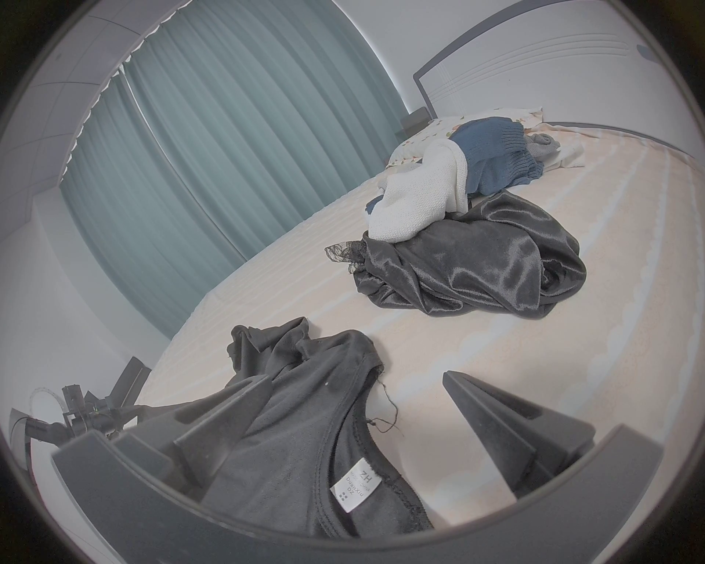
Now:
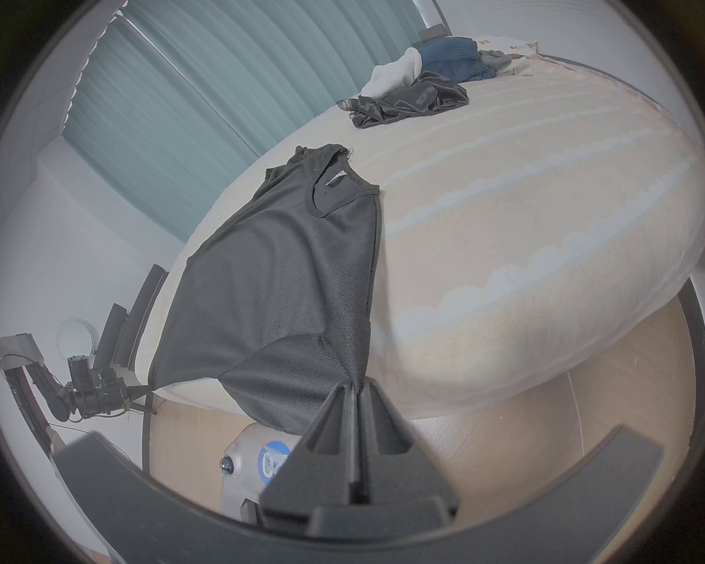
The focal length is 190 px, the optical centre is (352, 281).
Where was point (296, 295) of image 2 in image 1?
out of view
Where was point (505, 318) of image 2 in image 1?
out of view
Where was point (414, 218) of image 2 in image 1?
out of view
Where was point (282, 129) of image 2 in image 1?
[269, 231]
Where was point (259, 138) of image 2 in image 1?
[246, 240]
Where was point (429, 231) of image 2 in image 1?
out of view
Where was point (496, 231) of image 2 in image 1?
out of view
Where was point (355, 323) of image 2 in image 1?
out of view
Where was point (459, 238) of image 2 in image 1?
out of view
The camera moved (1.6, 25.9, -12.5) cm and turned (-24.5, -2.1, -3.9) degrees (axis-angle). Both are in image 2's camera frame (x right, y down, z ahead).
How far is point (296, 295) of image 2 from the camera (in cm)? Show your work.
Same point in image 1: out of view, so can't triangulate
Depth by eye ≈ 15.8 cm
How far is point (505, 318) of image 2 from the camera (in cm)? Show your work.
Same point in image 1: out of view, so can't triangulate
Depth by eye ≈ 8.3 cm
